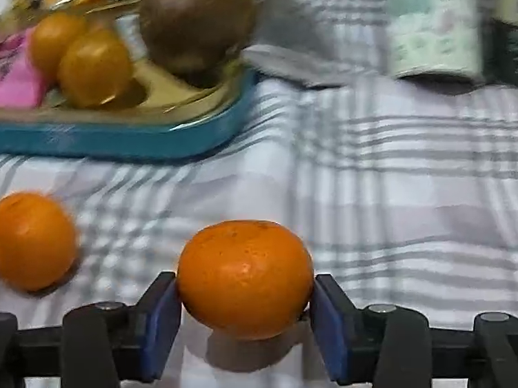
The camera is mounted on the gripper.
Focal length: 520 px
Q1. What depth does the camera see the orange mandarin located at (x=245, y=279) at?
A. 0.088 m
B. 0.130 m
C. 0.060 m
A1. B.

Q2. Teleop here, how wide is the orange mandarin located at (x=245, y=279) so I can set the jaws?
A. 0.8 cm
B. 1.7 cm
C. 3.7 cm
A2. C.

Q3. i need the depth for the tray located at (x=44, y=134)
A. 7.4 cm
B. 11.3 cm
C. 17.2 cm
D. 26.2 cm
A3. D.

